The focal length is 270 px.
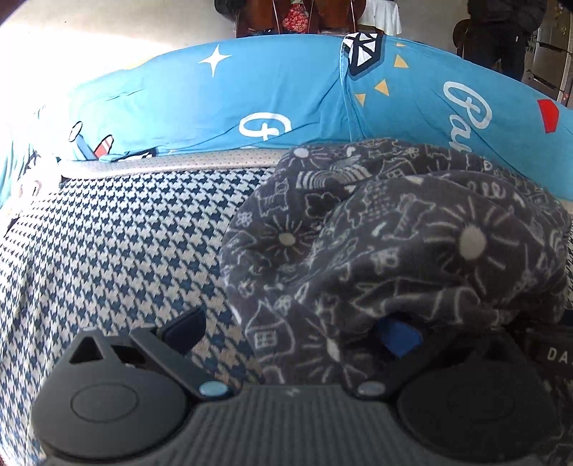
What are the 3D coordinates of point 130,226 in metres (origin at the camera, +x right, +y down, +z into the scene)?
(-0.201, -0.027, 0.289)

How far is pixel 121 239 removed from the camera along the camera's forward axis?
0.905 feet

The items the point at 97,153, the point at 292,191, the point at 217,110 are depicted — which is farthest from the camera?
the point at 97,153

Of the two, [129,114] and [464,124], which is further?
[129,114]

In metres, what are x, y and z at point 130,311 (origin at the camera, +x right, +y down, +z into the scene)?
(-0.157, 0.061, 0.219)

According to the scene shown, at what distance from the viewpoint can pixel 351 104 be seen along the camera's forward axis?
297mm

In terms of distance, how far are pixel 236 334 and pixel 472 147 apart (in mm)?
373

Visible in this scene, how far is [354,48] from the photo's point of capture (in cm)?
26.2

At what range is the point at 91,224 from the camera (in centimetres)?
29.6

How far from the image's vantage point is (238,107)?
12.77 inches

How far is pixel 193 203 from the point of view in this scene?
0.303 metres

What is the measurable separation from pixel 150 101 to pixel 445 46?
139.19 inches

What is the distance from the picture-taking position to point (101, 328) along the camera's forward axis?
0.673ft

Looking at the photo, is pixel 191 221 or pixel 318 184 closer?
pixel 318 184

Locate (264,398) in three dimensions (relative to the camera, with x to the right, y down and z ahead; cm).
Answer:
(-0.7, 3.7, 5.7)

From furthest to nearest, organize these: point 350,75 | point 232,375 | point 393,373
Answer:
point 350,75 > point 232,375 > point 393,373

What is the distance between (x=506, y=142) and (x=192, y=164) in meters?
0.461

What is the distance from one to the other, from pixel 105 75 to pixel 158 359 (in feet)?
1.703

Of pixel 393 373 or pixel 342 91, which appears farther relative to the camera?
pixel 342 91

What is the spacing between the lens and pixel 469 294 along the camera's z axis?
0.340 ft

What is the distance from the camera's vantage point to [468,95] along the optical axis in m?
0.255

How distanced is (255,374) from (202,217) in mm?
181

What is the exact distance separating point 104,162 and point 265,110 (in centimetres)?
30.9
